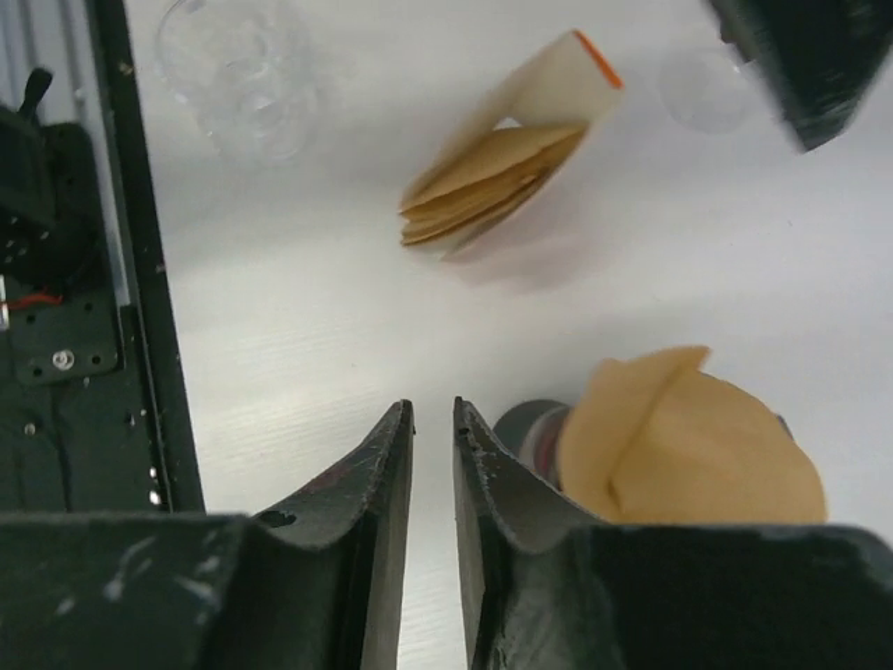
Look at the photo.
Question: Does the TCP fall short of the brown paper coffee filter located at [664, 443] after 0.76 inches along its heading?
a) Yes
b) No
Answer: a

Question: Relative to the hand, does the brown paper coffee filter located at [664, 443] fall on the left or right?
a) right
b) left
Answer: a

